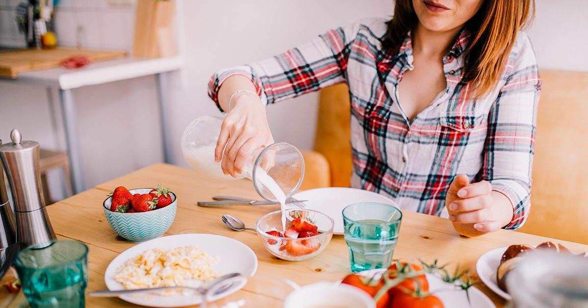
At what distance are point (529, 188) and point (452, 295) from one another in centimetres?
56

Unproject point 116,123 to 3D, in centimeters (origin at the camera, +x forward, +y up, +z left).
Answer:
(278, 19, 109)

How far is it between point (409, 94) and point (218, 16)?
4.27 ft

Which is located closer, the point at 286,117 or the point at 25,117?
the point at 286,117

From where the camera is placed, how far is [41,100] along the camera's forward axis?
2.92 m

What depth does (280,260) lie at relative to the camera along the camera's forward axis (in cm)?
79

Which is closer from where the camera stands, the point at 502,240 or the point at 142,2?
the point at 502,240

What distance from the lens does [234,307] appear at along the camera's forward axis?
55 cm

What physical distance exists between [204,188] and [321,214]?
433 mm

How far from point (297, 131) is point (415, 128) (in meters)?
0.95

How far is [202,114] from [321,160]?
952 millimetres

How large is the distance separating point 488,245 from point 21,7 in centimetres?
298

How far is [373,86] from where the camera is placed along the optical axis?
4.37 ft

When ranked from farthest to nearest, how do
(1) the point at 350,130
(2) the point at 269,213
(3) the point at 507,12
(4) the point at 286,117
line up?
1. (4) the point at 286,117
2. (1) the point at 350,130
3. (3) the point at 507,12
4. (2) the point at 269,213

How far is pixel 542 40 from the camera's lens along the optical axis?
5.05 feet

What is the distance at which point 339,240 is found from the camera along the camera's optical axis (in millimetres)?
874

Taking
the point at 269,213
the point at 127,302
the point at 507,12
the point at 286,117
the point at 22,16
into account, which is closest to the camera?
the point at 127,302

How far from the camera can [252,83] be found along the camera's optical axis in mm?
1266

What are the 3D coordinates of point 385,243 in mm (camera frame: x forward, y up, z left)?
(708, -140, -144)

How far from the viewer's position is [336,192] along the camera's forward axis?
111 cm

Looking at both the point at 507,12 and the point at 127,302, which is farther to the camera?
the point at 507,12

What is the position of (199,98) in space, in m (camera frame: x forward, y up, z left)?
(2.44, 0.30, 0.51)

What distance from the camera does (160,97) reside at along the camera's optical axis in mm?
2502
